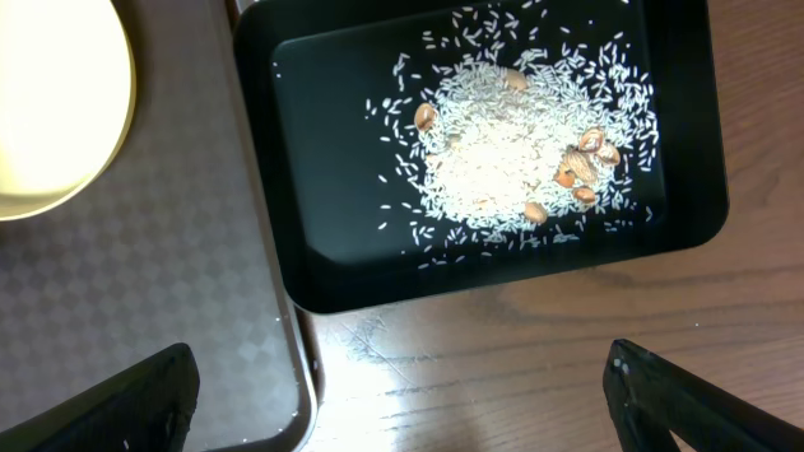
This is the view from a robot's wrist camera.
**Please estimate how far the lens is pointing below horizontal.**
84 degrees.

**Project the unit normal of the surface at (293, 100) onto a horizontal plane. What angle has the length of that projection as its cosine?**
89 degrees.

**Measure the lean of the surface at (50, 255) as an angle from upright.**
89 degrees.

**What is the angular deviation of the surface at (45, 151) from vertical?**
90 degrees.

